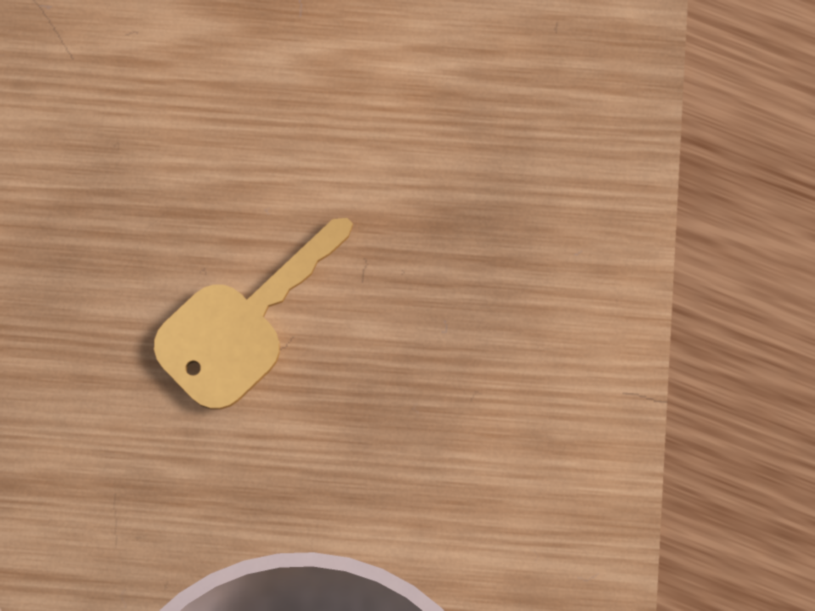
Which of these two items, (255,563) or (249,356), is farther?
(249,356)

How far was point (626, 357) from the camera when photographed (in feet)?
1.730

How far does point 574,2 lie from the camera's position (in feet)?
1.785

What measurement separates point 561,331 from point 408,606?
0.357 ft

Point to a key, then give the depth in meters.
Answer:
[236, 328], 0.524 meters

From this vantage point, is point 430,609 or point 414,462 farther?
point 414,462

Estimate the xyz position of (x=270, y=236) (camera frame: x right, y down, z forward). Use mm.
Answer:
(-36, -18, 532)

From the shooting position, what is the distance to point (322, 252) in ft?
1.733

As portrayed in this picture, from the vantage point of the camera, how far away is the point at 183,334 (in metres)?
0.524

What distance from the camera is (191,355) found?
523 millimetres

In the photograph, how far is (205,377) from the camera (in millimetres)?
522

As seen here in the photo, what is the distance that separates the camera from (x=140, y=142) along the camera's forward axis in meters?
0.537

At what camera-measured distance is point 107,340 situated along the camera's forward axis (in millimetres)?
527

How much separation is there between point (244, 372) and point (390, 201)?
0.059 metres

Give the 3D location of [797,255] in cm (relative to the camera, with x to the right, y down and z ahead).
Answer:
(10.2, -1.3, 53.3)

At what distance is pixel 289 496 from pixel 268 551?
1.5 centimetres

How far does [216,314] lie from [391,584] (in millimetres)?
111
